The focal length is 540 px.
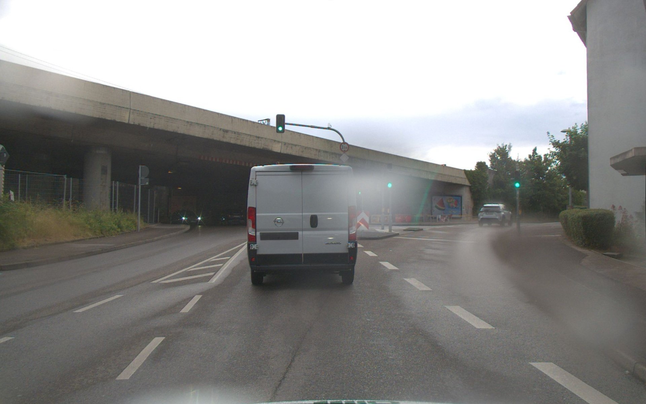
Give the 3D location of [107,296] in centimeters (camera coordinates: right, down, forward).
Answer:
(-372, 157, 916)

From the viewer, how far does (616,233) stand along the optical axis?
18017mm

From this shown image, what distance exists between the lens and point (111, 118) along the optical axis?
29734 mm

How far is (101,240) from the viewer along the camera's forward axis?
21274 millimetres

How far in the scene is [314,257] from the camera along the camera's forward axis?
9.67m

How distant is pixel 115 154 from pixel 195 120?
22.4 ft

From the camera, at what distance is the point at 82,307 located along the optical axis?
8.35m

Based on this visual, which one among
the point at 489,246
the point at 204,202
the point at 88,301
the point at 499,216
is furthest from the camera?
the point at 204,202

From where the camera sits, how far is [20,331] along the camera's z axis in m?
6.70

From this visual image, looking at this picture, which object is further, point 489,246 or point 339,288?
point 489,246

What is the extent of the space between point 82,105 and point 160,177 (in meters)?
25.2

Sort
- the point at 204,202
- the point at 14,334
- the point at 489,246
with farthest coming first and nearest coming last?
the point at 204,202, the point at 489,246, the point at 14,334

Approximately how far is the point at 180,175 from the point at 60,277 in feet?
146

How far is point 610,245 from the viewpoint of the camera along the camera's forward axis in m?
17.1

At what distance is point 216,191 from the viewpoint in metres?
69.2

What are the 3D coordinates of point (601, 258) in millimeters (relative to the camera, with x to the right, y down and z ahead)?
(6930, 1436, 13763)

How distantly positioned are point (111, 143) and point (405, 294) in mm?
27587

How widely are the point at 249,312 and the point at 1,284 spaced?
20.1 feet

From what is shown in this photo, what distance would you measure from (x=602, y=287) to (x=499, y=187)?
69217 millimetres

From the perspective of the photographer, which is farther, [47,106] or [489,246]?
[47,106]

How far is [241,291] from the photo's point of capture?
958cm

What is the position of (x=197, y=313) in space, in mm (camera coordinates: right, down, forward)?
(-1831, 1533, 7596)

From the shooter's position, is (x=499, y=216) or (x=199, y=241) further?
(x=499, y=216)
